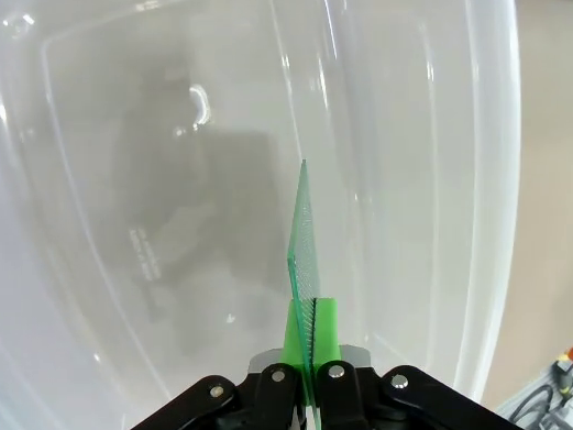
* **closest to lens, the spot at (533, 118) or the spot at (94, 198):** spot at (94, 198)
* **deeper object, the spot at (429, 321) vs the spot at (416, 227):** spot at (429, 321)
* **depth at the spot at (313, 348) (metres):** 0.12
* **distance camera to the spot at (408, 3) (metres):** 0.20
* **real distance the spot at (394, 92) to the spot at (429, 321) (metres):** 0.18
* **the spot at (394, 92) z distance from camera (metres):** 0.22
